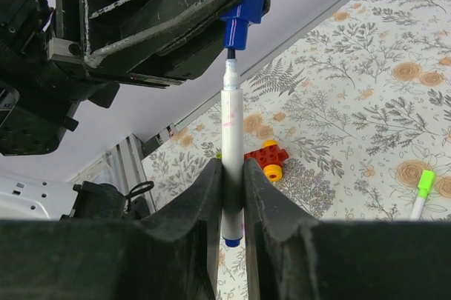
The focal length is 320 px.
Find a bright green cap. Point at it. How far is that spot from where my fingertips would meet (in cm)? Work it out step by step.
Where the fingertips would meet: pixel (232, 165), depth ≈ 14.9 cm
Bright green cap: pixel (424, 185), depth ≈ 36.3 cm
Ahead = object depth − fingertip depth = 36.3 − 14.9 = 21.4 cm
Right of the fingertips ≈ 21.7 cm
Down from the fingertips ≈ 5.0 cm
Total distance = √(ahead² + right² + down²) = √(21.4² + 21.7² + 5.0²) = 30.9 cm
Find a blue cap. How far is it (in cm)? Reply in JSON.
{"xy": [232, 244], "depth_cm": 13.8}
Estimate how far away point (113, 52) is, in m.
0.142
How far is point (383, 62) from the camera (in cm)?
52.6
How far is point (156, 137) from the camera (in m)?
0.737
